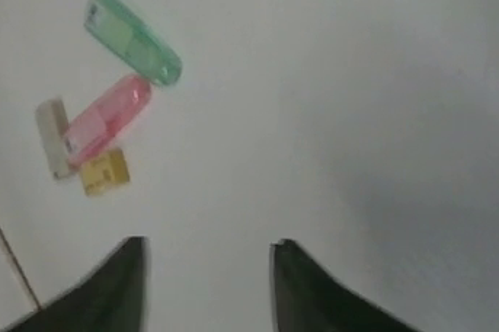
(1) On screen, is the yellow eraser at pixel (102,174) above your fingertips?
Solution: Yes.
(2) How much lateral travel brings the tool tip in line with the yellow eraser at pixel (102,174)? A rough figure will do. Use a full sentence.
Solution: For the fingers to line up with the yellow eraser at pixel (102,174), the hand should shift 7 cm to the left.
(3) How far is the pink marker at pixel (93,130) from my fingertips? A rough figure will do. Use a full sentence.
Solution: The pink marker at pixel (93,130) sits 24 cm from the gripper's fingertips.
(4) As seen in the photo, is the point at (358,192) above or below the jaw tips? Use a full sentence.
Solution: In the photo, the point at (358,192) is above the jaw tips.
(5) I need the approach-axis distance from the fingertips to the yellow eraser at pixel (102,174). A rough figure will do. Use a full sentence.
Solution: Ignoring sideways offset, the yellow eraser at pixel (102,174) is ahead of the fingertips along the gripper's axis by 16 cm.
